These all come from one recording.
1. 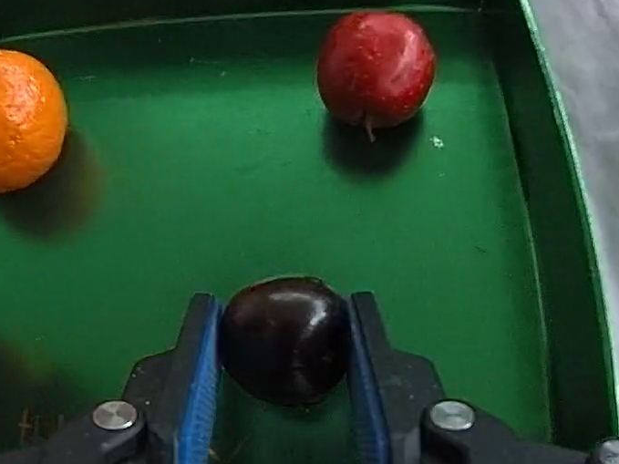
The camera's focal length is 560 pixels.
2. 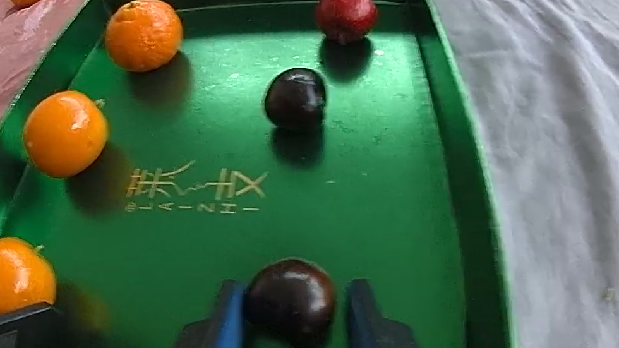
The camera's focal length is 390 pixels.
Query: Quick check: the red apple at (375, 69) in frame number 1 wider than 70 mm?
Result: no
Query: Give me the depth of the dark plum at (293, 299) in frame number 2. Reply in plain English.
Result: The dark plum at (293, 299) in frame number 2 has a depth from the camera of 108 mm.
